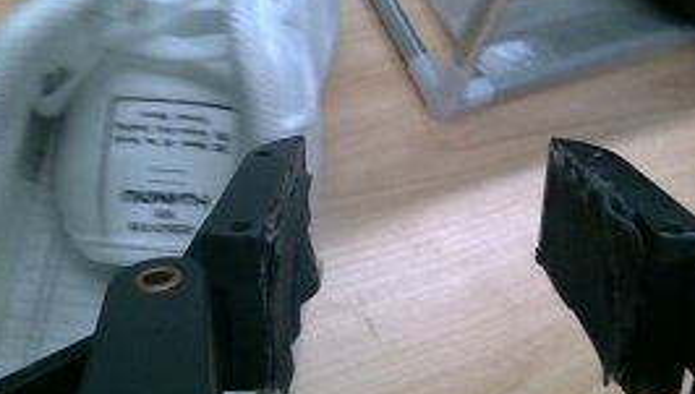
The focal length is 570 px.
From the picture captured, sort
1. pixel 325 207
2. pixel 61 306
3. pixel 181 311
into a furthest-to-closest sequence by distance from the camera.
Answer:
pixel 325 207 → pixel 61 306 → pixel 181 311

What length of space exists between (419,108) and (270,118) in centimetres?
10.9

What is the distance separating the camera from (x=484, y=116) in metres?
0.241

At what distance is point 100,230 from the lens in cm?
15.7

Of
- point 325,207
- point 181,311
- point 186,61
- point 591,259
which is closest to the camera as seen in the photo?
point 181,311

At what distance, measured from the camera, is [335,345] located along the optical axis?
191 millimetres

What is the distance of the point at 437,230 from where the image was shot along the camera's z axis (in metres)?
0.214

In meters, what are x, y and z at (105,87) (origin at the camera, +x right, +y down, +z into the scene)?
(-0.064, -0.029, 0.152)

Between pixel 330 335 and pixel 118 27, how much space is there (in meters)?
0.114

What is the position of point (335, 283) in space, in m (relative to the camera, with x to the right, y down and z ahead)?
(-0.004, 0.030, 0.200)

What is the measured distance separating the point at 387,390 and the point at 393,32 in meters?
0.149

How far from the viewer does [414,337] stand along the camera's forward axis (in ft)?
0.642

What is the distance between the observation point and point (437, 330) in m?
0.198

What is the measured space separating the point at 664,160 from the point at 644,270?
20.2 centimetres

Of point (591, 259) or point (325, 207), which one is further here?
point (325, 207)

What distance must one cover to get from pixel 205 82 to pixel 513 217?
13.0 cm

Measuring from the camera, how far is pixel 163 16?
14.9cm

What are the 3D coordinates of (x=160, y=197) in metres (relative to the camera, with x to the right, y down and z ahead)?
(-0.049, 0.000, 0.152)

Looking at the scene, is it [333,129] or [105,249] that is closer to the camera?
[105,249]

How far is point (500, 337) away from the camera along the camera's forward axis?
20.0 centimetres

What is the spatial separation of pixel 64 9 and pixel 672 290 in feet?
0.462

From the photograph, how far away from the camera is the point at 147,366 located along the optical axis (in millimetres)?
59

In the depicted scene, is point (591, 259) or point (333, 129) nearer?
point (591, 259)
